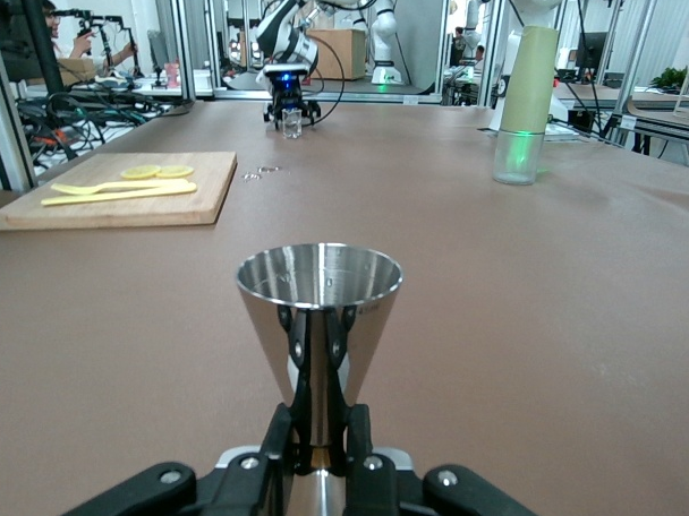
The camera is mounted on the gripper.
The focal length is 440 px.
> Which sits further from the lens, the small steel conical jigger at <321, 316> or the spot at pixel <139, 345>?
The spot at pixel <139, 345>
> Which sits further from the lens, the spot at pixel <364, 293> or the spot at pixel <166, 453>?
The spot at pixel <166, 453>
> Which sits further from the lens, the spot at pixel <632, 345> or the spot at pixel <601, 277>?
The spot at pixel <601, 277>
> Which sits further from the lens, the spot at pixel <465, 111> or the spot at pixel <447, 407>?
The spot at pixel <465, 111>
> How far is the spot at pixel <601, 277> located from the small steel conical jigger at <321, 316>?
40.0 cm
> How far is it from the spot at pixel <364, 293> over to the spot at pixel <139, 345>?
22.8 cm
